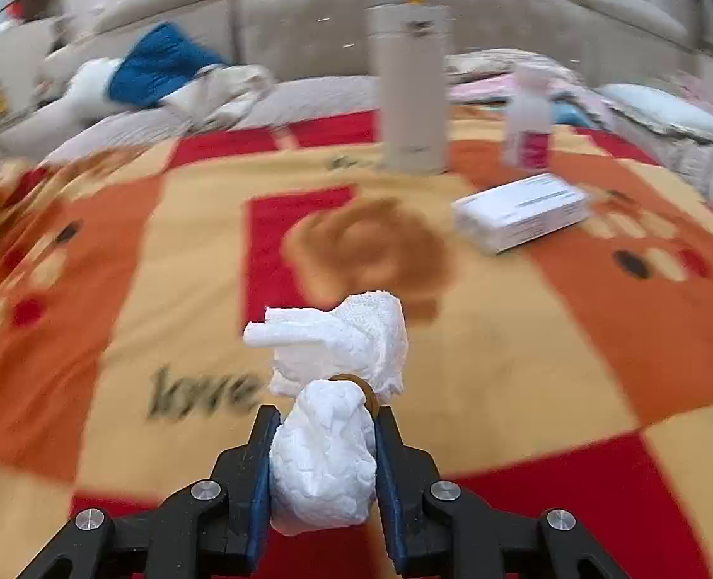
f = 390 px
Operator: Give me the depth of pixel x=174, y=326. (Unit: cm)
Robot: 19.7
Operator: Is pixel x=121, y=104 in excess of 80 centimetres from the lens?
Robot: yes
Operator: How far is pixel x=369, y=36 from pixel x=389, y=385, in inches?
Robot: 59.6
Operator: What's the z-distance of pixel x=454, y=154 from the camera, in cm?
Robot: 36.5
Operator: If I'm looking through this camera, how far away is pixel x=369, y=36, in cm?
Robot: 125.3
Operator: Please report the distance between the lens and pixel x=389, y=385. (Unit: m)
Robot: 0.112
